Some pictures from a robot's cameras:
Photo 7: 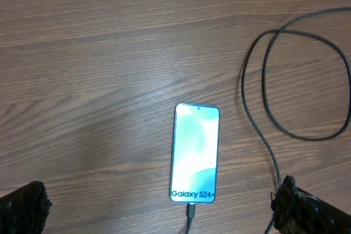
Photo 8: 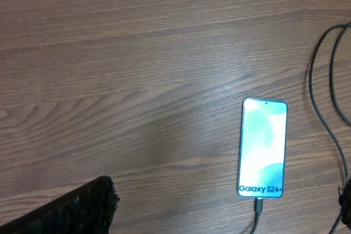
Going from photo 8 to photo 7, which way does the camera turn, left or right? right
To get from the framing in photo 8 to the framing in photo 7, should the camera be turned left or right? right
